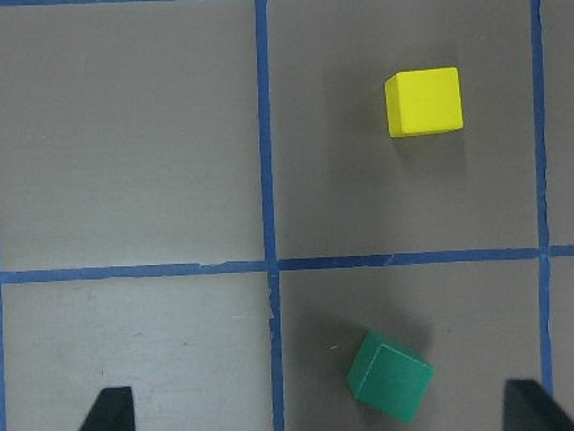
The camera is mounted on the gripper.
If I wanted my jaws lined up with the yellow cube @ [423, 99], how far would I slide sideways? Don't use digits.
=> right by four inches
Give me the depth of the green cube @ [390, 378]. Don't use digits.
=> nineteen inches
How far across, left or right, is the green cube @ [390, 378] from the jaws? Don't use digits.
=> right by three inches
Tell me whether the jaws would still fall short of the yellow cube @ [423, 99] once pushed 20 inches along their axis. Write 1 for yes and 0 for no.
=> 0
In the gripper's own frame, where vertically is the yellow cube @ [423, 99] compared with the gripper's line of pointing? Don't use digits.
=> up by three inches
